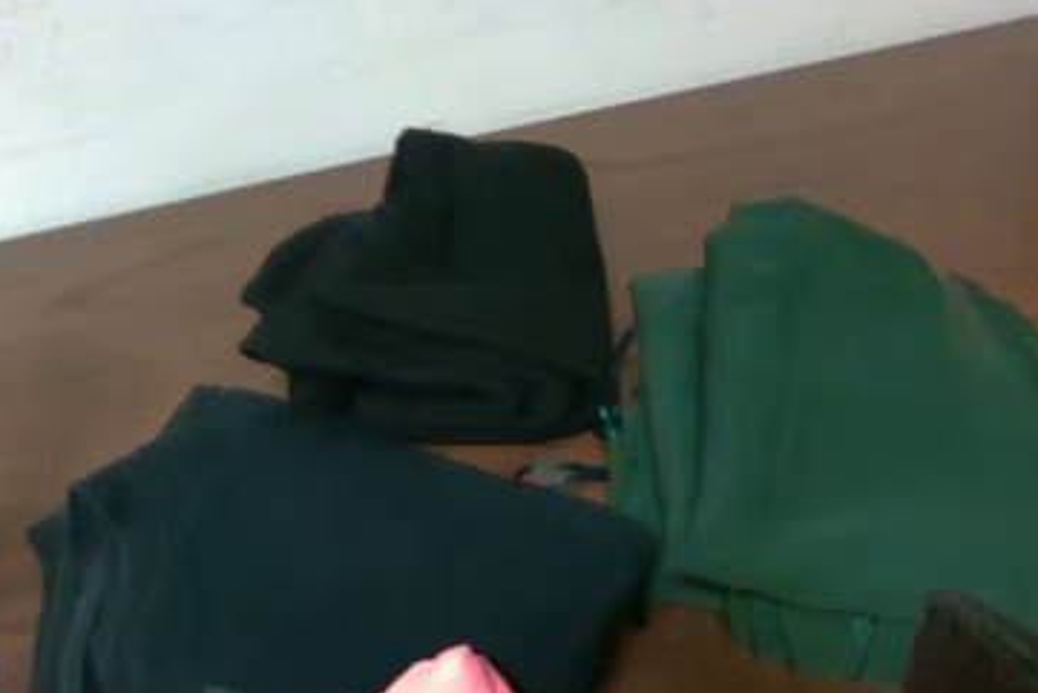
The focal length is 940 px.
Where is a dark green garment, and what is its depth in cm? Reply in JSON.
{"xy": [852, 467], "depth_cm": 26.3}
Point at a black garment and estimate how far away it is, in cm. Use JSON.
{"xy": [432, 329], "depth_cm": 34.2}
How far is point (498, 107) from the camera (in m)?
0.63
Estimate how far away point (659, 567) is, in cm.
27.6
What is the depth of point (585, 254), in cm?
38.9
